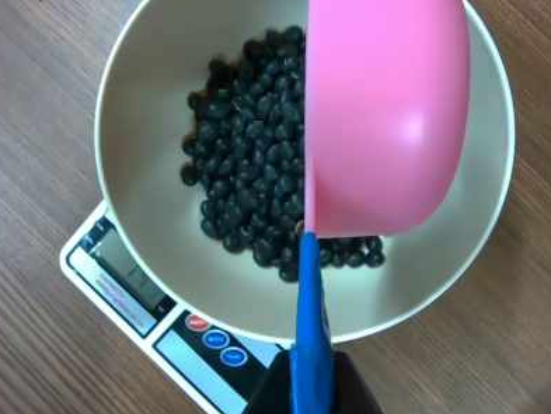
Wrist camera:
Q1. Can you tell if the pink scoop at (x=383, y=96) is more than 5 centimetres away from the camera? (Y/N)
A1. Y

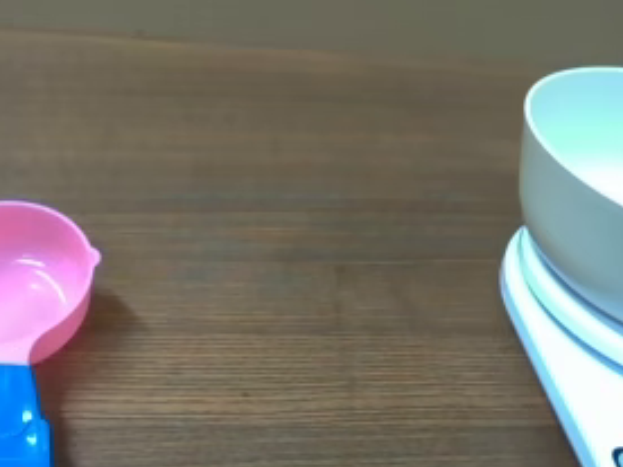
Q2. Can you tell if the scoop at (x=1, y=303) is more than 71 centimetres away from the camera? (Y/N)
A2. N

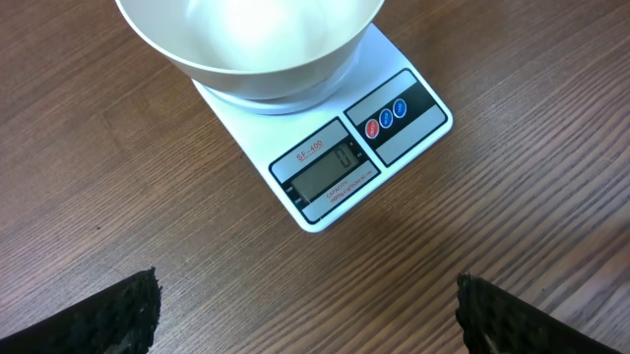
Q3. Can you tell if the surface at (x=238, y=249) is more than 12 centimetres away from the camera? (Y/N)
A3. Y

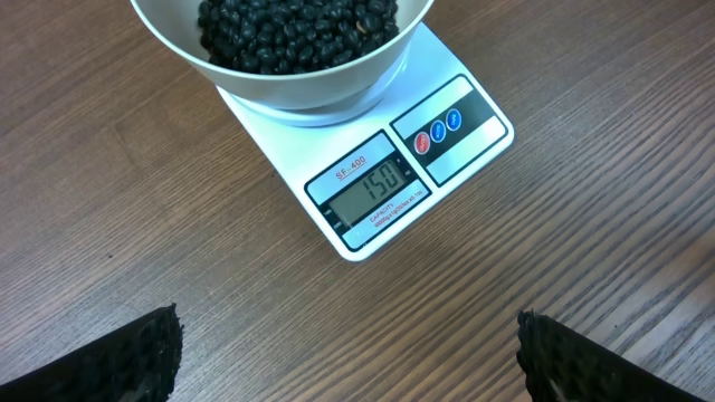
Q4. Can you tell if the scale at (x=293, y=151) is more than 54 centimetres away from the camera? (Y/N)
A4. N

